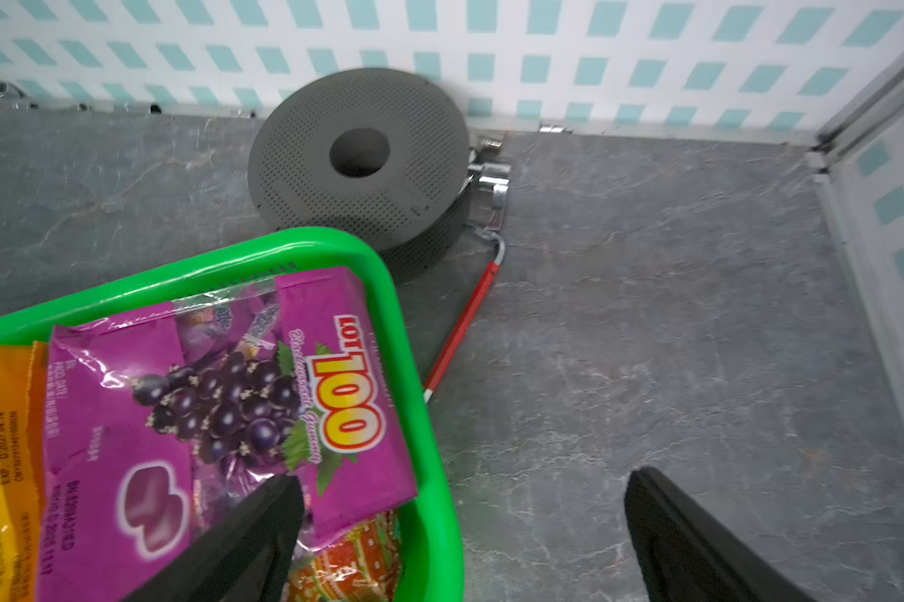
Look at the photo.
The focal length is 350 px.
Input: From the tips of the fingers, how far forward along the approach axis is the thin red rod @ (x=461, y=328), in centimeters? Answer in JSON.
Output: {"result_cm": 20.8}
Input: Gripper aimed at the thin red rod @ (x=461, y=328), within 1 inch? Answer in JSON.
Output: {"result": false}
